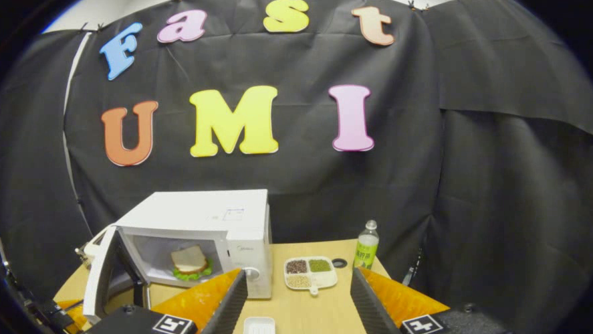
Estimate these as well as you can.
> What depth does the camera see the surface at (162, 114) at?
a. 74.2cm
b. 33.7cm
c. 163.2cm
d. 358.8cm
a. 74.2cm
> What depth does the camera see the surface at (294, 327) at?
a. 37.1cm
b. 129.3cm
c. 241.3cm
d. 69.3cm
a. 37.1cm
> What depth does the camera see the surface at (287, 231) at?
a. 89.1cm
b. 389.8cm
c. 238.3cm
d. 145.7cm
a. 89.1cm
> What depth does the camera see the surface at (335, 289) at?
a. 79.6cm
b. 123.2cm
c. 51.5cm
c. 51.5cm
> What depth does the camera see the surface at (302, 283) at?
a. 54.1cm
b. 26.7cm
a. 54.1cm
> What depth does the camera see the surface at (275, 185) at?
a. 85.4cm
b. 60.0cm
a. 85.4cm
